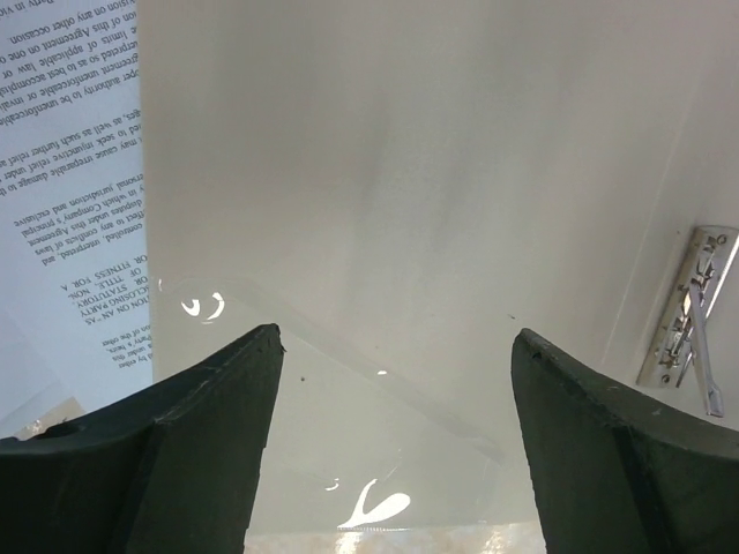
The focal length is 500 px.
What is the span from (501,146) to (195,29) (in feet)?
0.428

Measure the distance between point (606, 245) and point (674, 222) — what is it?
0.125 feet

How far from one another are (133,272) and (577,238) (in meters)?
0.205

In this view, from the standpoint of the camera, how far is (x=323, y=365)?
0.810 ft

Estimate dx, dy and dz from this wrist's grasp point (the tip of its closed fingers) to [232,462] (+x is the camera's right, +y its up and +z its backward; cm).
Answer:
(-3.6, -2.0, 4.1)

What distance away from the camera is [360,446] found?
0.270 m

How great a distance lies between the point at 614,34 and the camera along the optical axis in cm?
20.6

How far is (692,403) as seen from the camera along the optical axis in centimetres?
29.7

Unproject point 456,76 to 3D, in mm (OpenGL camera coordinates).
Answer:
(36, 83, -204)

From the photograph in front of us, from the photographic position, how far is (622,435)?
0.074 meters

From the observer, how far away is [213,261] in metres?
0.218

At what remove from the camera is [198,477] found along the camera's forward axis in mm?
90

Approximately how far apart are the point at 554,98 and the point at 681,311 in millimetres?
145

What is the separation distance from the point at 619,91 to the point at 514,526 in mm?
264

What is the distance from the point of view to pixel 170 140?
0.647 feet

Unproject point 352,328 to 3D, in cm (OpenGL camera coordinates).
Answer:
(-0.8, -2.5, -24.1)

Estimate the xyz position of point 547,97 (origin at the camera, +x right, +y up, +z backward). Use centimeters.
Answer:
(7.7, 7.8, -21.2)

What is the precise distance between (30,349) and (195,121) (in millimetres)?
124

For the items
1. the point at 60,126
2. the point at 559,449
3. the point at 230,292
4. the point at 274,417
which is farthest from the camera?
the point at 274,417

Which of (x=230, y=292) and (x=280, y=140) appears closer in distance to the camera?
(x=280, y=140)

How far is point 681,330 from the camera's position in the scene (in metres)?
0.274

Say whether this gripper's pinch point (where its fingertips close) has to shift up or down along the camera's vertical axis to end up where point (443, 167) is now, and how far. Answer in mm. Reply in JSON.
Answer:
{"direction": "up", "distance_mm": 67}

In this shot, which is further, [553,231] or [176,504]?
[553,231]

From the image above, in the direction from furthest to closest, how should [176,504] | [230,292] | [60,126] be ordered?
[230,292] > [60,126] > [176,504]

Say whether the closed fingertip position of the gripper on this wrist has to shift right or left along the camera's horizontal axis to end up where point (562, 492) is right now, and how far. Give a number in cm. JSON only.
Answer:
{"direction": "right", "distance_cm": 3.3}

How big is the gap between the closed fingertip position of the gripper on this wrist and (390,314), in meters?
0.092
